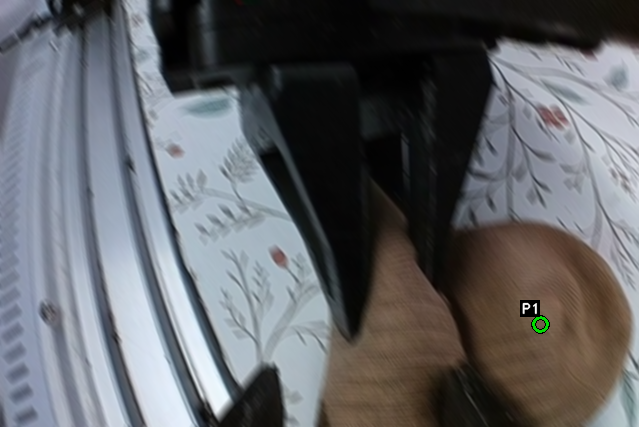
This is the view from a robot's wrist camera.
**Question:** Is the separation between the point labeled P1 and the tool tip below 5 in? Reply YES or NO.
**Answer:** YES

